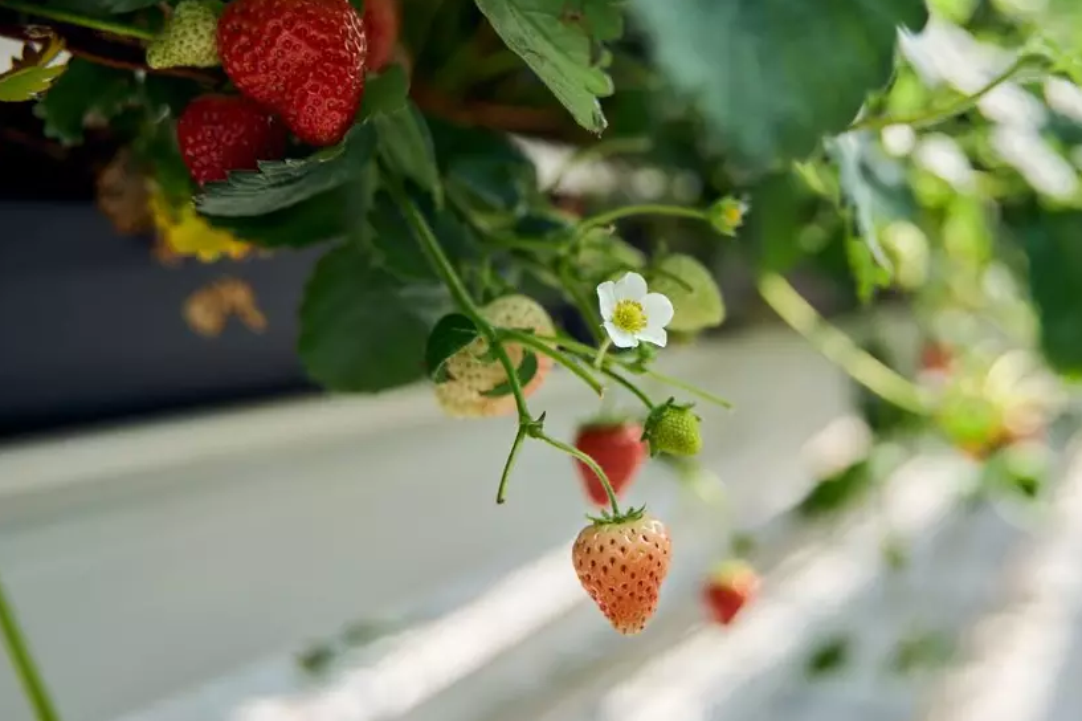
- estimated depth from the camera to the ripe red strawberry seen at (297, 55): 0.35 metres
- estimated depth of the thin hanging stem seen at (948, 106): 0.49 metres
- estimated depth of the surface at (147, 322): 0.65 metres
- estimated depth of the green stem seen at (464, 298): 0.40 metres
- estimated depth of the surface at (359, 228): 0.45 metres
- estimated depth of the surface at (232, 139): 0.38 metres
